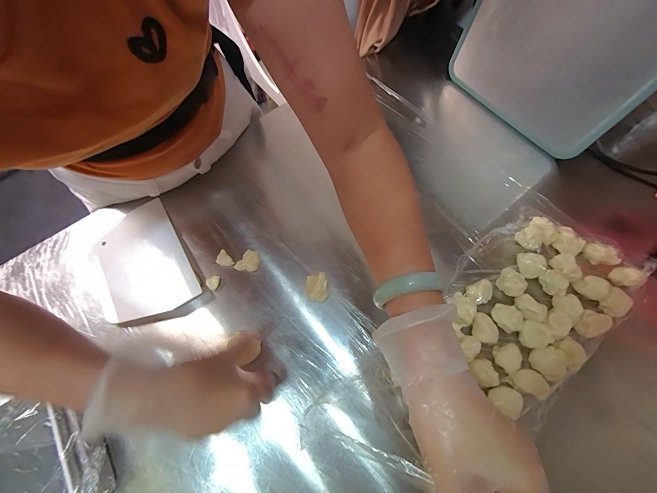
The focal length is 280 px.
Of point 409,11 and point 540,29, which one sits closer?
point 540,29

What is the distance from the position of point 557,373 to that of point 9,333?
582 millimetres

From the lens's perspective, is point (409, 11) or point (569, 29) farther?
point (409, 11)

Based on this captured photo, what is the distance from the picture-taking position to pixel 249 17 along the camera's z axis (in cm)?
18.3

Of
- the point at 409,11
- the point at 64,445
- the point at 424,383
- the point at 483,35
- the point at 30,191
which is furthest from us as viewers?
the point at 30,191

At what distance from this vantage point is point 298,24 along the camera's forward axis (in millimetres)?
182

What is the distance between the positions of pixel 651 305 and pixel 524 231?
0.678 feet

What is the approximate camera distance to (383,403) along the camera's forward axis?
1.153 ft

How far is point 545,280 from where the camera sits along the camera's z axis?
0.401m

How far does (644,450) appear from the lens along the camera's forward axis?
34.7cm

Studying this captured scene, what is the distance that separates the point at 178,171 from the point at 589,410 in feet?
2.125

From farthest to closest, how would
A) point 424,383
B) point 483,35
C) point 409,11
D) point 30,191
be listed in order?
point 30,191, point 409,11, point 483,35, point 424,383

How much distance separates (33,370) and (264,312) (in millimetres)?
225

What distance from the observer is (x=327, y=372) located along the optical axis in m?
0.370

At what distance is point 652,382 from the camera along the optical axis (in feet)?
1.231

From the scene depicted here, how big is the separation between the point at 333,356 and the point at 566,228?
0.397 meters

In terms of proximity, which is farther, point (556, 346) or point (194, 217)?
point (194, 217)

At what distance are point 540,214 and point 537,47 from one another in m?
0.259

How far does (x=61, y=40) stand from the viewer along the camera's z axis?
6.36 inches

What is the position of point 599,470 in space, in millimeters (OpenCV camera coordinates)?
(327, 271, 341)

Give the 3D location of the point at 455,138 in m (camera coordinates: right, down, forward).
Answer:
(0.284, -0.241, 0.632)

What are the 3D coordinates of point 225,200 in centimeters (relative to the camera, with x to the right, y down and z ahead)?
(-17.2, -7.7, 46.9)

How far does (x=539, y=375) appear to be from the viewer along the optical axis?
0.357m
